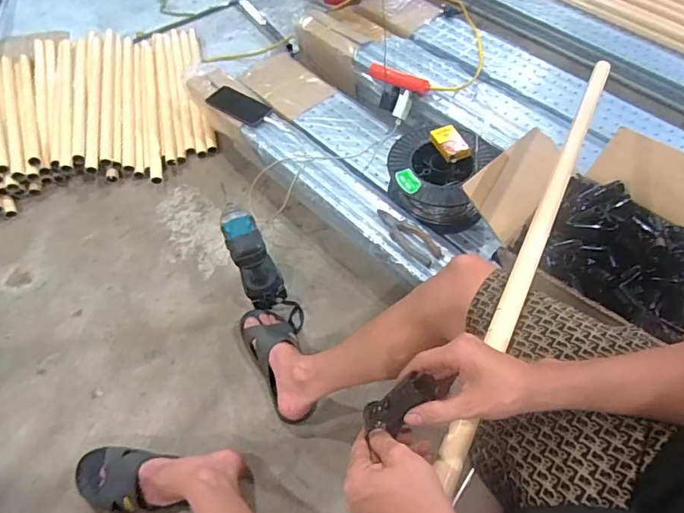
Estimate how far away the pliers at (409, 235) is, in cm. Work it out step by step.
Edges: (376, 209), (443, 262)
True span across the line of sight ≈ 17.3 cm
Span in the image = sqrt((443 - 376)^2 + (262 - 209)^2) = 85 px
Focal length ≈ 480 px
Distance from the camera = focal length * true span / span in the image = 480 * 17.3 / 85 = 97.7 cm
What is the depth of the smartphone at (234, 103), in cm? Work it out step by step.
Edges: (211, 93), (265, 119)
True span across the line of sight ≈ 14.7 cm
Span in the image = sqrt((265 - 211)^2 + (119 - 93)^2) = 60 px
Distance from the camera = focal length * true span / span in the image = 480 * 14.7 / 60 = 117.6 cm
